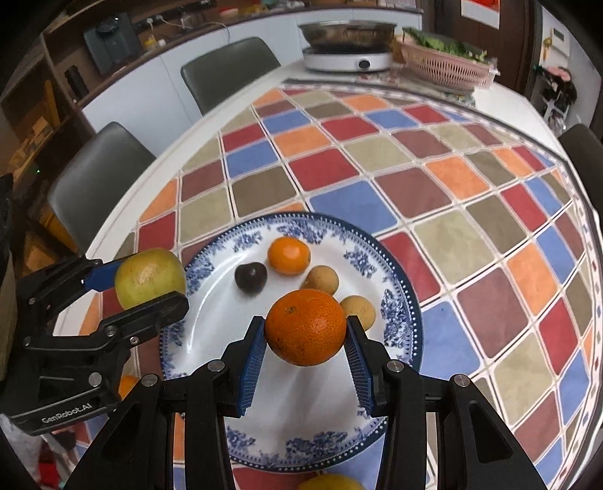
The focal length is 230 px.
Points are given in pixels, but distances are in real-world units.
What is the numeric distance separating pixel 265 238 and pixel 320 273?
2.77 inches

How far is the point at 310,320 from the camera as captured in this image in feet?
0.333

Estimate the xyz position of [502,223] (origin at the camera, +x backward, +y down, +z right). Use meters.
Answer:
(-0.188, -0.041, 0.221)

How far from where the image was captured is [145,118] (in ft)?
2.064

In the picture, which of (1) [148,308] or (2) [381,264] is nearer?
(1) [148,308]

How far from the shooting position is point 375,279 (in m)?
0.175

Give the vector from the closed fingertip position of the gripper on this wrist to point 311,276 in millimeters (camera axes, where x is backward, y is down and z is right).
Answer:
(-41, -25, 4)

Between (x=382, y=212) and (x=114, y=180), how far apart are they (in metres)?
0.770

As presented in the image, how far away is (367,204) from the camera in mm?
224

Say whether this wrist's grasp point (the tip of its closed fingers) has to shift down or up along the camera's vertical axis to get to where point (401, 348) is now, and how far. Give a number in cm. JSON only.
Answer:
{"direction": "down", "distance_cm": 2.6}

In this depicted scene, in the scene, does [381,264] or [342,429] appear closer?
[342,429]

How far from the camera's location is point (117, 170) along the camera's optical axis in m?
0.516

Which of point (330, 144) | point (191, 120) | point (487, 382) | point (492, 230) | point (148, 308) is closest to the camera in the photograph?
point (148, 308)

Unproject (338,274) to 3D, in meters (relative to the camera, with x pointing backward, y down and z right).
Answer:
(-0.187, 0.012, 0.027)

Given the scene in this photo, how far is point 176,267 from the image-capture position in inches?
4.77

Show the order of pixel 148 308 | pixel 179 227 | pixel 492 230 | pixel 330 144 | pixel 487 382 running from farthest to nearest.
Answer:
pixel 330 144
pixel 179 227
pixel 492 230
pixel 487 382
pixel 148 308

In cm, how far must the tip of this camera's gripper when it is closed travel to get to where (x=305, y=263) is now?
6.3

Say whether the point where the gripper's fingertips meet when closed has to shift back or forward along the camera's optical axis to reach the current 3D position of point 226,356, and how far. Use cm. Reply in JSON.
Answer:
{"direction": "back", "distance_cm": 4.5}

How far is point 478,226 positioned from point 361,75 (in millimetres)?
480

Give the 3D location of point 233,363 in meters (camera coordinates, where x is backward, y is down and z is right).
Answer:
(-0.079, 0.039, -0.027)

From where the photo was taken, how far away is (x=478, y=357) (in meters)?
0.137

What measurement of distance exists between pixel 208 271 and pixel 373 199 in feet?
0.581

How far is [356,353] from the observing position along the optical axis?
0.290ft

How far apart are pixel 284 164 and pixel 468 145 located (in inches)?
10.89

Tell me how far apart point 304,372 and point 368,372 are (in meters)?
0.095

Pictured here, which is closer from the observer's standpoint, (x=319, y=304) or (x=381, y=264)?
(x=319, y=304)

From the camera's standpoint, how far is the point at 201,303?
0.194m
